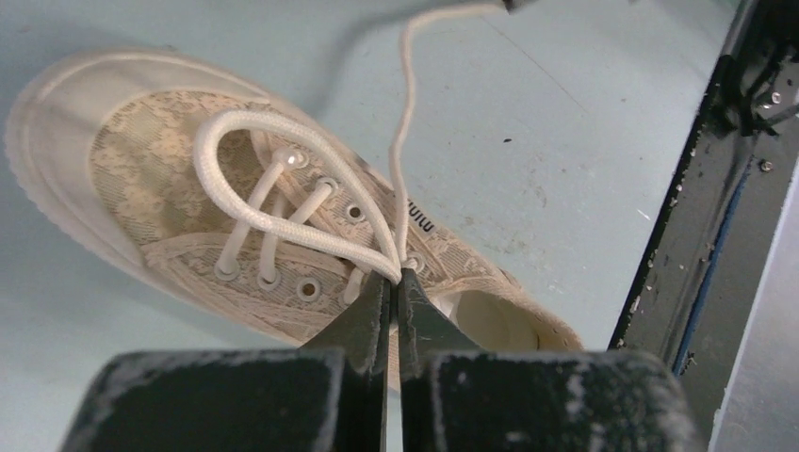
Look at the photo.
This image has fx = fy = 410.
Q: Suppose wrapping paper unrolled sideways across the frame reached the shoe first and the thin dark scratch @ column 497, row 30 second. Which edge, right or left, did it start at?
A: left
Q: If crop_x is updated from the thin dark scratch's center x to the shoe's center x, does the crop move toward the right or left?
A: left
Q: To stretch a string straight from the camera to one object, which needs the shorter string, the thin dark scratch or the shoe?
A: the shoe
Q: Would an on-camera flash light the thin dark scratch more strongly than the shoe?
A: no
